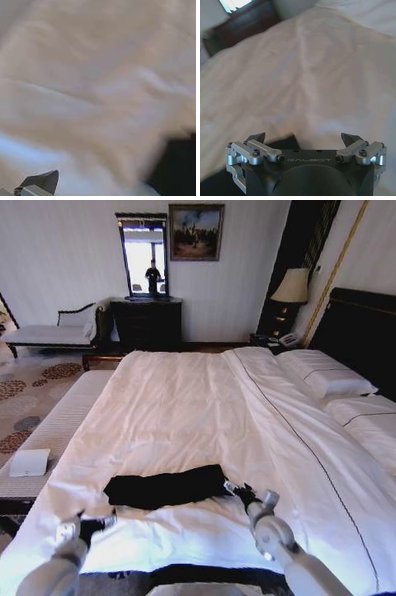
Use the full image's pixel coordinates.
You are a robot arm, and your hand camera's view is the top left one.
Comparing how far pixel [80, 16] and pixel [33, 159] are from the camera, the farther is pixel [80, 16].
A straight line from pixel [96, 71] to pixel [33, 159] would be 0.165 meters long.
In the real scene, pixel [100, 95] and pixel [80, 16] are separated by 0.209 meters, point to point.
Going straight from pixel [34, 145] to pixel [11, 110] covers 0.060 meters.
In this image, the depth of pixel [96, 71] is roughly 0.474 meters.
